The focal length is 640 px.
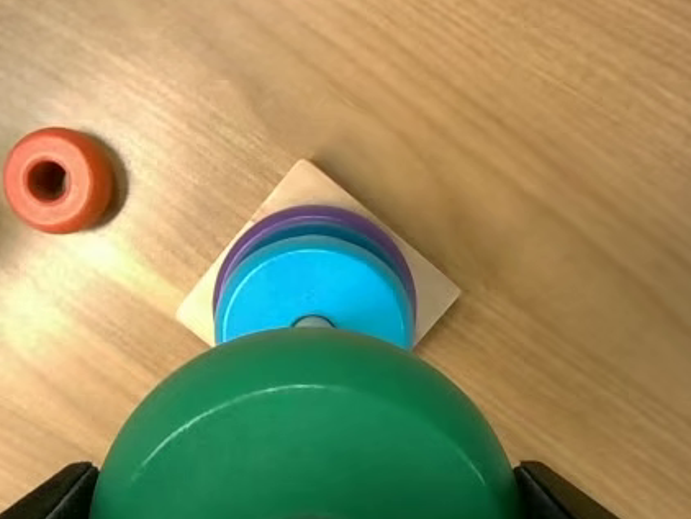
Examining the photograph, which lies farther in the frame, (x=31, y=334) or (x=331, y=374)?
(x=31, y=334)

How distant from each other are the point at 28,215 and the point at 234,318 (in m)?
0.113

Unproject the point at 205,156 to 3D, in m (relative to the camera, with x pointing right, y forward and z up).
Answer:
(-0.060, 0.269, 0.044)

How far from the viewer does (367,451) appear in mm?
76

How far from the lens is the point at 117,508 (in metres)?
0.075

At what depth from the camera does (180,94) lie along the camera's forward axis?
0.871 feet

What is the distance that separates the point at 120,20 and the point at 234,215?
0.311ft

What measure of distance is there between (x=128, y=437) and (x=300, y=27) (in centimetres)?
21.9

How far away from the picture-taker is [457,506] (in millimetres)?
77

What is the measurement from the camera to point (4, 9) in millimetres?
260

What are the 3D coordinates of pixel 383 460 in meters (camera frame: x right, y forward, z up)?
(0.005, 0.076, -0.024)

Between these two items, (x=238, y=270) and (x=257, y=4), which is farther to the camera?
(x=257, y=4)

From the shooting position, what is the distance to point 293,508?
76 millimetres

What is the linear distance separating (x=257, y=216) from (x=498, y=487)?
0.185 metres

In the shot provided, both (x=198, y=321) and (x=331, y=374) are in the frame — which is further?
(x=198, y=321)

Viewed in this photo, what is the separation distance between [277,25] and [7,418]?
213 mm

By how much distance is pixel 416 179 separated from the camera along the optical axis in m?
0.272

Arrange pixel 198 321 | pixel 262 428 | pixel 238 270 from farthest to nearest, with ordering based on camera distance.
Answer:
pixel 198 321 > pixel 238 270 > pixel 262 428

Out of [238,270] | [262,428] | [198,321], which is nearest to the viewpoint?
[262,428]

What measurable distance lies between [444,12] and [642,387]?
18.2 centimetres

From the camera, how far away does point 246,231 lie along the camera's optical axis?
9.45 inches

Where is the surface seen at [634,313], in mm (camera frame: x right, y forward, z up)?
(124, 280, -23)

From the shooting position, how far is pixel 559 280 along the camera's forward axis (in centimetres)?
27.8
